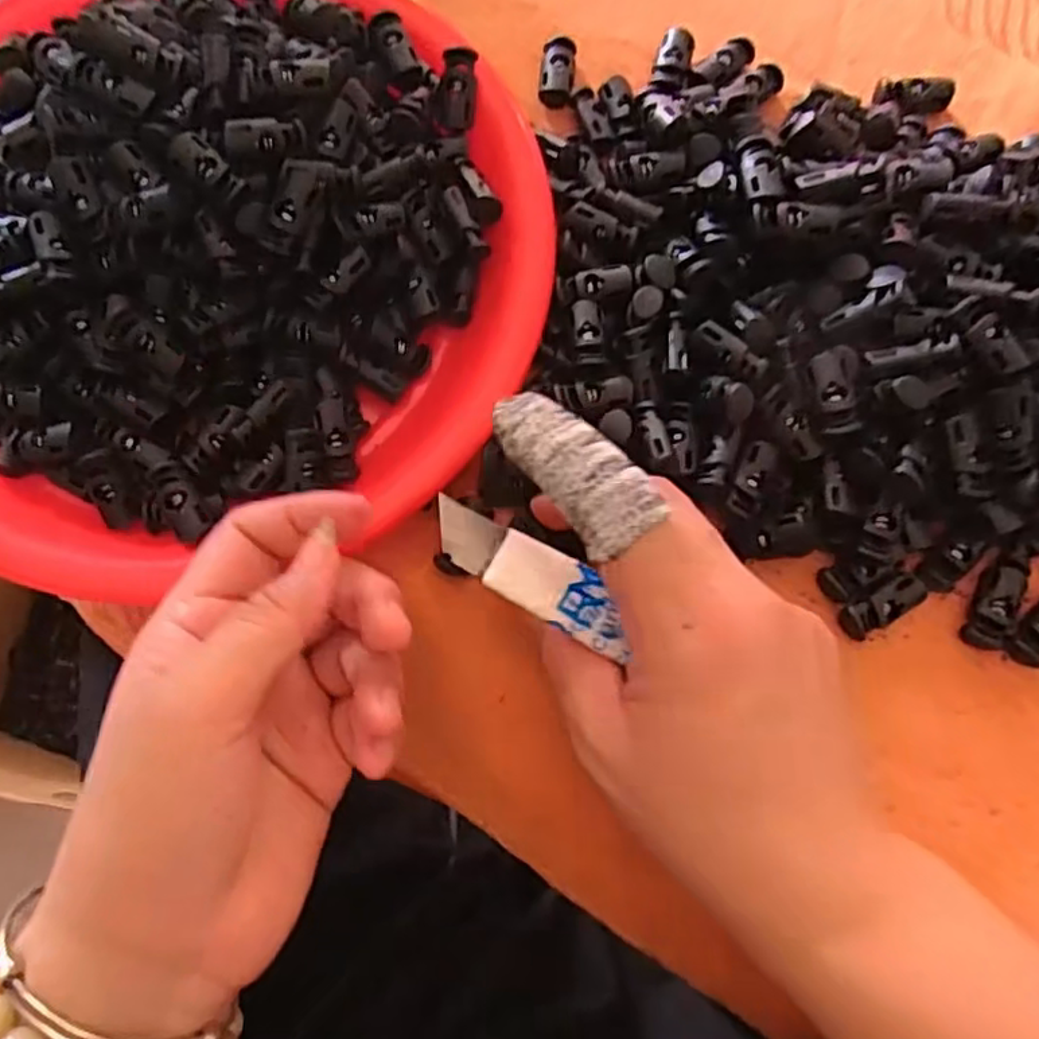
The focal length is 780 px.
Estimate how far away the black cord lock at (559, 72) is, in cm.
31.9
